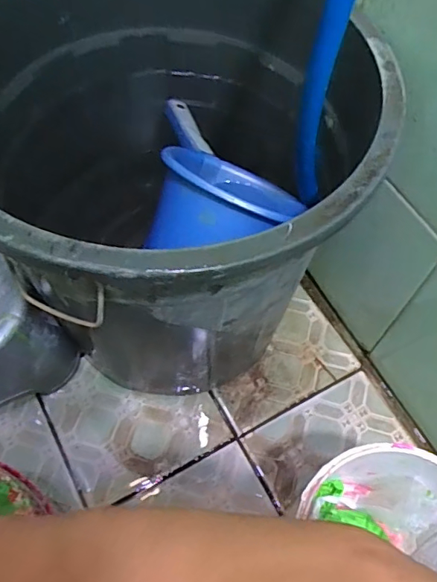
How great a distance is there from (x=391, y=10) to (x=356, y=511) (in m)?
0.50

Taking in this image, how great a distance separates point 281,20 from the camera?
0.53m

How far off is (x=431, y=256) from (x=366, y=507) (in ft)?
0.95

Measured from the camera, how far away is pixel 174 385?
2.176 ft

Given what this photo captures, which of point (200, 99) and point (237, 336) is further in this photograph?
point (200, 99)

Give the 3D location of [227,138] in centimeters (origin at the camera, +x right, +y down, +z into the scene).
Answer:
(1.2, -19.3, 66.4)

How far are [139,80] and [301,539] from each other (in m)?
0.58

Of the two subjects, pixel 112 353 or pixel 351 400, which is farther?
pixel 351 400

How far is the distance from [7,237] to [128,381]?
35.5 cm

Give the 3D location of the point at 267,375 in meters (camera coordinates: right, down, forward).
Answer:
(0.067, 0.117, 0.684)

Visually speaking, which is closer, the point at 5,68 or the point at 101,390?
the point at 5,68

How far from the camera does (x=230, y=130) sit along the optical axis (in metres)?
0.66

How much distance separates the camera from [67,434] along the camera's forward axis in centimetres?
64.8

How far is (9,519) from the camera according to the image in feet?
0.98

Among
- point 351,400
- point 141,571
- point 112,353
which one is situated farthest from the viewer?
point 351,400

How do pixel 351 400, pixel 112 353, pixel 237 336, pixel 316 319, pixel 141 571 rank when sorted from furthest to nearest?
pixel 316 319 > pixel 351 400 > pixel 112 353 > pixel 237 336 > pixel 141 571

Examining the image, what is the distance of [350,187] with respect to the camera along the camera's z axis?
36.0 centimetres

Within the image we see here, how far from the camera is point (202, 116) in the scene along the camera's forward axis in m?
0.66

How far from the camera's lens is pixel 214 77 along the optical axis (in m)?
0.62

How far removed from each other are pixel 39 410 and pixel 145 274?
1.404 feet

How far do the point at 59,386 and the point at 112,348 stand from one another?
13.5 cm

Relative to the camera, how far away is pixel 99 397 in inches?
26.61

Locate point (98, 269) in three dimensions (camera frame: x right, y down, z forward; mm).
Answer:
(-75, -13, 318)
